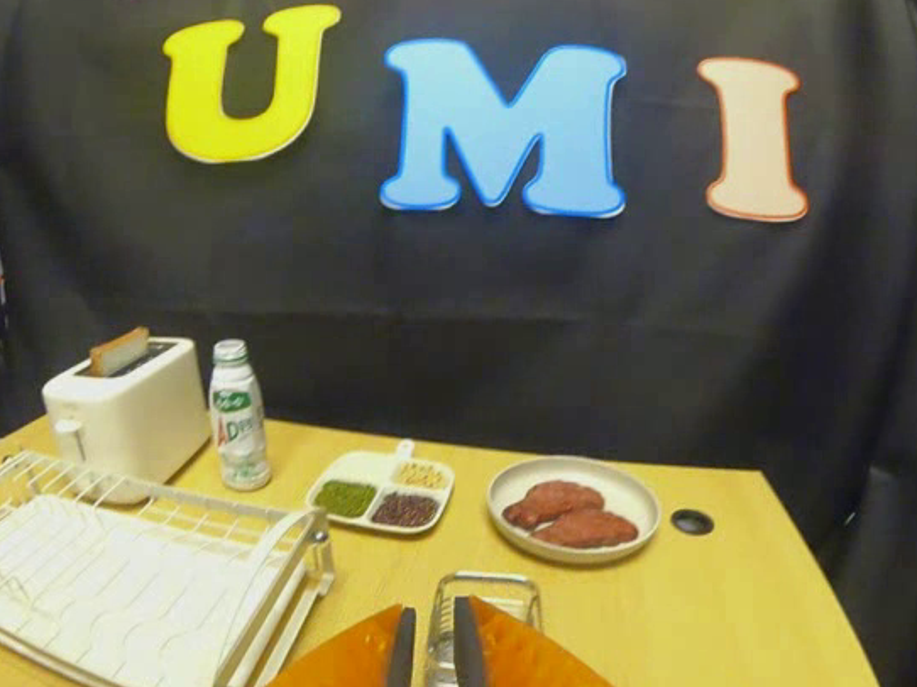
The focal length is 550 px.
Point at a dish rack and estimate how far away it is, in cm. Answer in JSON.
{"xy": [146, 596], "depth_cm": 41.8}
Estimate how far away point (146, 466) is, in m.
0.573
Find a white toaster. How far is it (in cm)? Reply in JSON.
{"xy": [131, 418], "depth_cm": 54.0}
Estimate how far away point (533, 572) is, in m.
0.514
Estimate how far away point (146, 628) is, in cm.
37.9
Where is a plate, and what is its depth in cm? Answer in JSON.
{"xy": [371, 469], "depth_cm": 68.1}
